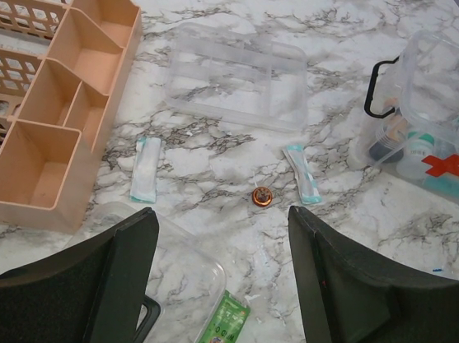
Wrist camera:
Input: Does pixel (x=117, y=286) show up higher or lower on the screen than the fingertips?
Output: In the shot, pixel (x=117, y=286) appears lower than the fingertips.
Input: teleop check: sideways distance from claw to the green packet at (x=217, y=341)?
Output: From here, 1.4 cm to the left.
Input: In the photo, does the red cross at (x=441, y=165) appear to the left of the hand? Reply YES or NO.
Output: NO.
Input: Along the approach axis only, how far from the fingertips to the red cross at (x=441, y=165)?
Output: 19.6 cm from the fingertips.
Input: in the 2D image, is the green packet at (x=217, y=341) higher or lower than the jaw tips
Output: The green packet at (x=217, y=341) is lower in the 2D image.
